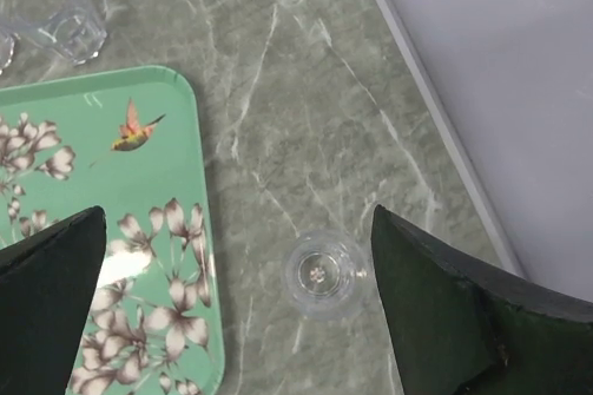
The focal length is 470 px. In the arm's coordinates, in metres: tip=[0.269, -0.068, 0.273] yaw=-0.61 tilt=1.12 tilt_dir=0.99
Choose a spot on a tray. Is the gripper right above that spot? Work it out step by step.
Tray: at (182, 93)
Spot straight below the gripper: (272, 257)
Offset right in the picture ≈ -0.083 m
Offset up in the picture ≈ 0.150 m
Picture right, in the arm's axes = (cos(yaw), sin(yaw)) = (cos(-0.61), sin(-0.61)) = (0.820, -0.573)
Picture up, in the arm's axes = (-sin(yaw), cos(yaw)) = (0.573, 0.820)
Move = offset right × picture right + offset up × picture up = -0.083 × (0.820, -0.573) + 0.150 × (0.573, 0.820) = (0.018, 0.171) m
Target = tip + move = (0.269, -0.068) + (0.018, 0.171) = (0.287, 0.103) m
Distance to move = √(0.018² + 0.171²) = 0.172 m
Lined up (within 0.02 m)? 0.172 ≥ 0.02, so no
